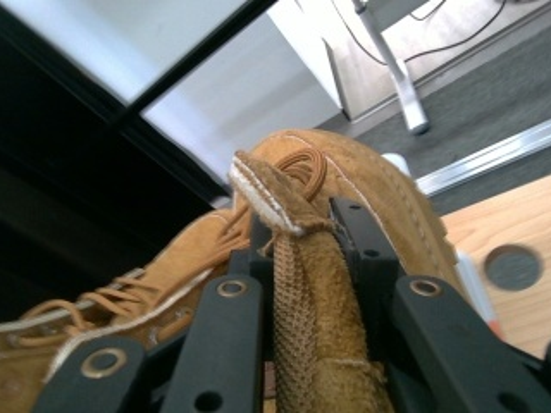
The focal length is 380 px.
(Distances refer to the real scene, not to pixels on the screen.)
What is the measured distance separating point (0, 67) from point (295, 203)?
48.65 inches

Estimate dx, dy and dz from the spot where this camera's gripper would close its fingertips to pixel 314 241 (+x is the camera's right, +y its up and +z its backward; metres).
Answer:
(0.000, -0.002, 0.028)

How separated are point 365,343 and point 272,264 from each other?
0.079 feet

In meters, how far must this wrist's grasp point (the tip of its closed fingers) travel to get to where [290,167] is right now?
0.05

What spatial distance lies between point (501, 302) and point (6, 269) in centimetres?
128.0

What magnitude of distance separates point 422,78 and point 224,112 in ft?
2.84

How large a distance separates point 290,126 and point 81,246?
1.01 meters

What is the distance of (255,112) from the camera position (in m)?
1.69

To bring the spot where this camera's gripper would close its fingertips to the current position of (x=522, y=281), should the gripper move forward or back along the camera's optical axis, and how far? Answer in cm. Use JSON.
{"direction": "forward", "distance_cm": 23.0}

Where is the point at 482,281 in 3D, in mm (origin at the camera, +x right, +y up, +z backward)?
(203, -73, -364)

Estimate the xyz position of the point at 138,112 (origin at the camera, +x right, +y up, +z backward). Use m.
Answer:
(-0.386, 0.265, -1.053)

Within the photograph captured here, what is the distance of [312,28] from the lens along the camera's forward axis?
209.5 centimetres

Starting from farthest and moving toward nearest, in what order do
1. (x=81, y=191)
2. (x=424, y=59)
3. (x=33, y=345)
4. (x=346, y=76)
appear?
(x=346, y=76) > (x=424, y=59) > (x=81, y=191) > (x=33, y=345)

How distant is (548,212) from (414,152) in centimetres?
106.3

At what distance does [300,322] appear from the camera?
0.07 meters

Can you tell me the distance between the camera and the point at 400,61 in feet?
5.52

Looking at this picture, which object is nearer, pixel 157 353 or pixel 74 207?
pixel 157 353

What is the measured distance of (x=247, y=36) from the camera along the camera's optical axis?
1451 mm

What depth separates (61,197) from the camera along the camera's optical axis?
126.2cm

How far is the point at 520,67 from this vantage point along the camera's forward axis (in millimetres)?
1286

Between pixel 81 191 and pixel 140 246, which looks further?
pixel 140 246

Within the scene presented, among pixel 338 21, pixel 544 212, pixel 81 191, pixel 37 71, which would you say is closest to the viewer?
pixel 544 212

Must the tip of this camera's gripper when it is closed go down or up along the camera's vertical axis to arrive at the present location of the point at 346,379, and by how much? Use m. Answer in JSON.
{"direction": "down", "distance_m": 0.024}

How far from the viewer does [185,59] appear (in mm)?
929

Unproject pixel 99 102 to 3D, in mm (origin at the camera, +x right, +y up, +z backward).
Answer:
(-525, 311, -1109)

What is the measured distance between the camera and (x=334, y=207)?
0.332 feet

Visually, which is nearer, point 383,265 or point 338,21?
point 383,265
